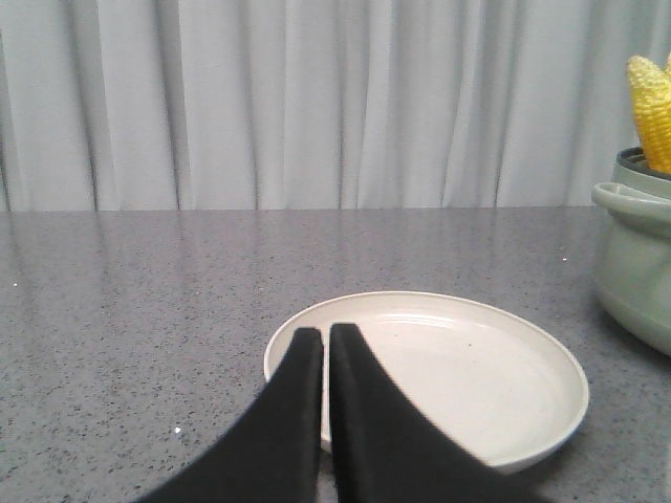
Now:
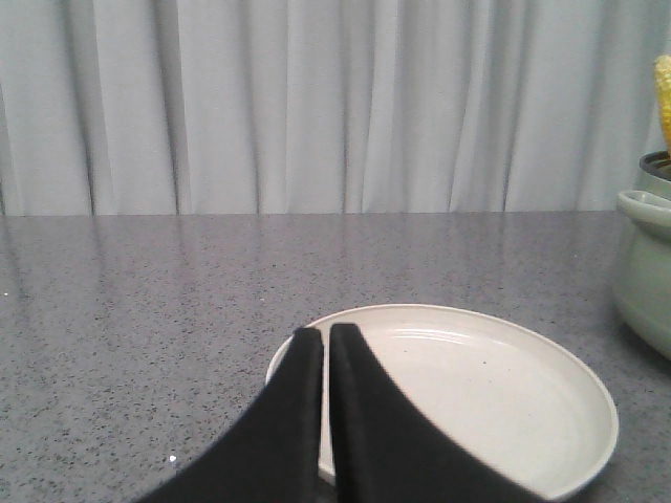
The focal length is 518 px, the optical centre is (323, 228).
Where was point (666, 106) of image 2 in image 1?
[638, 103]
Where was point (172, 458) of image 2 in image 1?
[177, 430]
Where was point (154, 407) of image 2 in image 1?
[160, 385]
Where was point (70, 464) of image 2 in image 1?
[82, 436]
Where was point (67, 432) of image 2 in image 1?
[79, 407]
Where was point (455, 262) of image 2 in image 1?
[446, 254]
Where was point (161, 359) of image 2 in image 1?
[166, 343]
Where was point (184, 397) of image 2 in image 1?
[187, 377]
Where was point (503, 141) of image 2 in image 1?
[495, 139]
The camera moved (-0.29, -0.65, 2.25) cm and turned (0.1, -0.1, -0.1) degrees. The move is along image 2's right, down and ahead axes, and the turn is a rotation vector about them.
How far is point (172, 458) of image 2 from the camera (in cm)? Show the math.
Same point in image 1: (177, 430)
Lens distortion: small
Corrected for the turn = (177, 430) rotated by (-0.1, 0.1, 0.1) degrees = (178, 431)
Parallax in y = 431 − 458 = -27 px
Pixels from centre = 431 − 228 = 203 px
Depth = (focal length × move down − pixels from centre × move ahead) ÷ parallax = (518 × (-0.65) − 203 × 2.25) ÷ (-27) = (-336.7 − 456.75) ÷ (-27) = -793.45 ÷ (-27) = 29.4 cm
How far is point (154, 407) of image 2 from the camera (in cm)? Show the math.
Same point in image 1: (160, 385)
Lens distortion: small
Corrected for the turn = (160, 385) rotated by (-0.1, 0.1, 0.1) degrees = (161, 386)
Parallax in y = 386 − 407 = -21 px
Pixels from centre = 386 − 228 = 158 px
Depth = (focal length × move down − pixels from centre × move ahead) ÷ parallax = (518 × (-0.65) − 158 × 2.25) ÷ (-21) = (-336.7 − 355.5) ÷ (-21) = -692.2 ÷ (-21) = 33.0 cm
